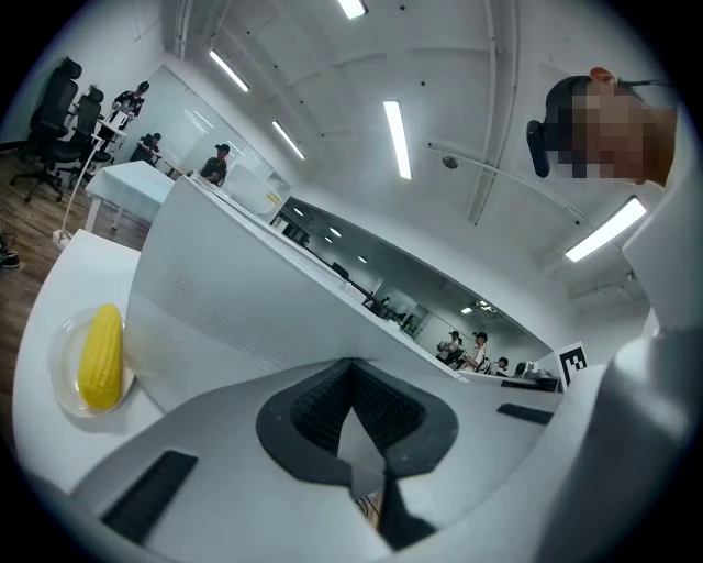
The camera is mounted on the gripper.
Q1. What's the depth of pixel (445, 306) in this frame? Round it.
A1. 4.7 m

Q2. I'd like to know the distance between pixel (406, 283) and pixel (454, 271). Round it.
A2. 2.1 m

Q3. In terms of distance to the camera, which is greater: pixel (406, 283) or pixel (454, 271)?
A3. pixel (406, 283)

Q4. Could you estimate how far pixel (317, 201) is from the camera? Round it.
A4. 4.7 m

Q5. Which is further into the scene, pixel (388, 278) or pixel (462, 222)?
A5. pixel (388, 278)

